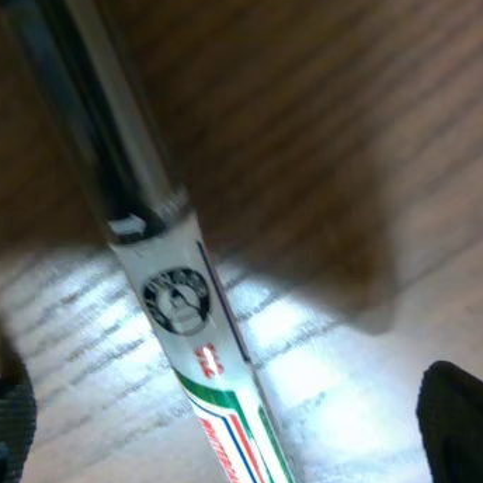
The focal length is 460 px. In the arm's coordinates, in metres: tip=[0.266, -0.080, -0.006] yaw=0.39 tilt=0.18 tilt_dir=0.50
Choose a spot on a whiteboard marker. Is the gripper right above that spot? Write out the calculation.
Whiteboard marker: at (54, 20)
Spot straight below the gripper: (209, 409)
Error right in the image ~ -0.022 m
Error up in the image ~ 0.073 m
Image right, in the arm's axes = (cos(yaw), sin(yaw)) = (cos(0.39), sin(0.39)) = (0.925, 0.380)
Image up, in the arm's axes = (-sin(yaw), cos(yaw)) = (-0.380, 0.925)
Move = error right * image right + error up * image up = -0.022 * (0.925, 0.380) + 0.073 * (-0.380, 0.925) = (-0.048, 0.059) m
Goal = tip + move = (0.266, -0.080) + (-0.048, 0.059) = (0.218, -0.021) m
Length of the move = sqrt((-0.048)**2 + 0.059**2) = 0.076 m
Lined up (within 0.02 m)? 0.076 >= 0.02, so no
